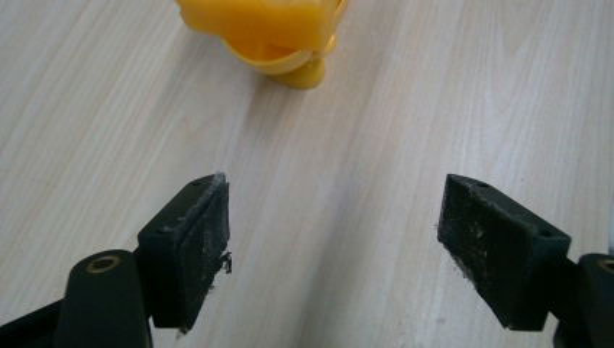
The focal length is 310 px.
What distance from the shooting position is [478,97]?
0.20m

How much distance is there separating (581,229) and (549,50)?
4.52 inches

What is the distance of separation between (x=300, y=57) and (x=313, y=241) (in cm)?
9.9

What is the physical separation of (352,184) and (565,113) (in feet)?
0.45

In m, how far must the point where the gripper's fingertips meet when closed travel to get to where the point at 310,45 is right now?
0.07

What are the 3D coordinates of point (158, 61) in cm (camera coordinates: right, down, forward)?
(-10.2, -7.7, 21.6)

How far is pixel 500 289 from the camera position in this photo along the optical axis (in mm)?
74

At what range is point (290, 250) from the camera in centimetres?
17.8

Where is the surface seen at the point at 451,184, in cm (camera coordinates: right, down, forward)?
(4.4, 0.3, 9.4)

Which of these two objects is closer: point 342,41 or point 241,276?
point 241,276

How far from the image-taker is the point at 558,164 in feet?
0.60

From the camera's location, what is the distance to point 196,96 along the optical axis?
20.7cm

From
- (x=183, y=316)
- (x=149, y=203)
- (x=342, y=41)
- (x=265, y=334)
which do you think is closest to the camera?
(x=183, y=316)

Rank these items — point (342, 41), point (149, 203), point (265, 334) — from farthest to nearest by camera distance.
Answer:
point (342, 41) > point (149, 203) > point (265, 334)

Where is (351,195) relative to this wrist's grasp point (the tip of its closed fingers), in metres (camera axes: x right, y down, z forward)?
(0.016, 0.006, 0.072)

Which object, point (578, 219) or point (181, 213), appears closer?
point (181, 213)

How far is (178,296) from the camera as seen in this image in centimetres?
6.8

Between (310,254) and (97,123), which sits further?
(97,123)

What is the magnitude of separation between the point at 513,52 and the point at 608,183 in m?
0.10

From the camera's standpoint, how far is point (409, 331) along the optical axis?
16.4 centimetres

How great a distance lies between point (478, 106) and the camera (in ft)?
0.64

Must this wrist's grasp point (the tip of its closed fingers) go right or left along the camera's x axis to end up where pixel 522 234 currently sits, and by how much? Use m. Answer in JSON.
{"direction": "right", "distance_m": 0.036}

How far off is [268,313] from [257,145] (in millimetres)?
98

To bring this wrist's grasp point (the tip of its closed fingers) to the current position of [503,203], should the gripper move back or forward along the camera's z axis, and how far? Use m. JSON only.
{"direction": "back", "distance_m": 0.035}

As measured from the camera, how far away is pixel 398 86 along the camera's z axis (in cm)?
20.1

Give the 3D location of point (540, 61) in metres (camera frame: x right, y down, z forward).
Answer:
(0.151, -0.072, 0.199)

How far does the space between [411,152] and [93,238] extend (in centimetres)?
19.8
